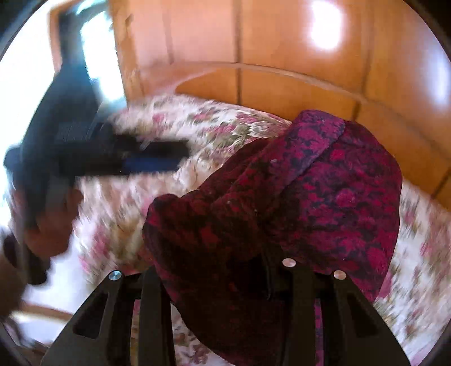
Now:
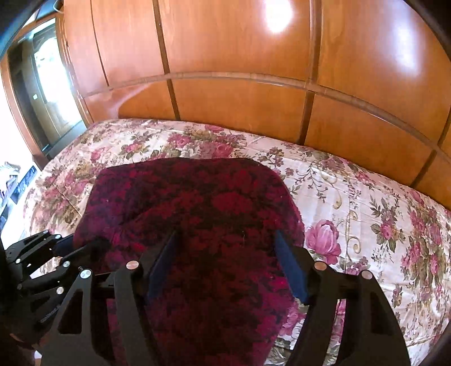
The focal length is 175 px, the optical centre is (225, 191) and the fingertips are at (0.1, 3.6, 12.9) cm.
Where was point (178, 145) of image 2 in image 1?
[247, 121]
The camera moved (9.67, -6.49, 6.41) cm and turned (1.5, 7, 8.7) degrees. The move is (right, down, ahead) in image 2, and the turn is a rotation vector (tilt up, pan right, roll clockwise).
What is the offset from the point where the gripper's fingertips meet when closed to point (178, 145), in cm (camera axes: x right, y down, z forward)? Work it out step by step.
In image 1: (247, 121)
Lens distortion: too large to triangulate
Depth: about 33.7 cm
Right of the camera: about -9.5 cm
Down from the camera: about -9.4 cm
From the fingertips = (right, down, depth) - fingertips = (-9.5, -9.4, 33.7) - (0.1, 3.6, 12.9) = (-9.6, -13.0, 20.8) cm
Between the fingers? no
